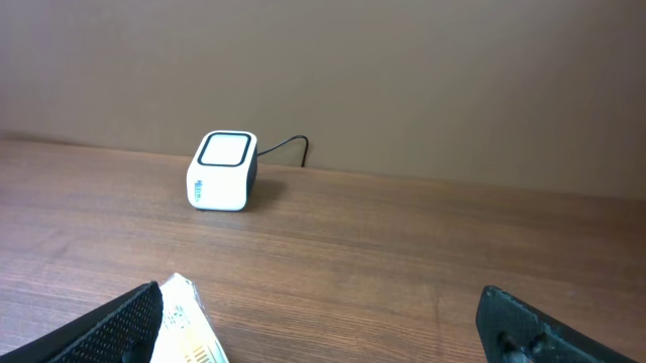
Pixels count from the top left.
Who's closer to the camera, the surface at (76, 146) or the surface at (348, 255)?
The surface at (348, 255)
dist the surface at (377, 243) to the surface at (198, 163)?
Roughly 283 mm
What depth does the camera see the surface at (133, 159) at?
Roughly 652 mm
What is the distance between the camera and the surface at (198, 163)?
Roughly 486 mm
